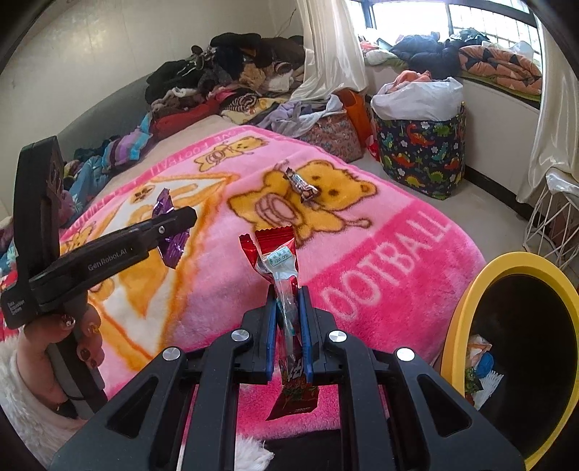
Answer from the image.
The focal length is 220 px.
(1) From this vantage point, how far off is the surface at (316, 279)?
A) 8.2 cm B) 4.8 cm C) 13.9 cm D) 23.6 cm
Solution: D
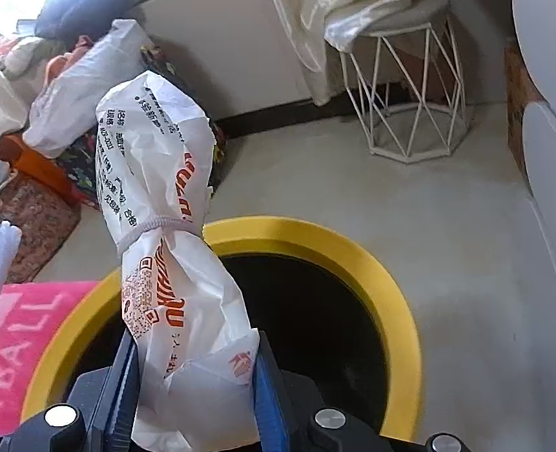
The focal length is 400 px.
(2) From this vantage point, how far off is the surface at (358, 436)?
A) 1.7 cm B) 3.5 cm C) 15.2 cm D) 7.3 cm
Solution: D
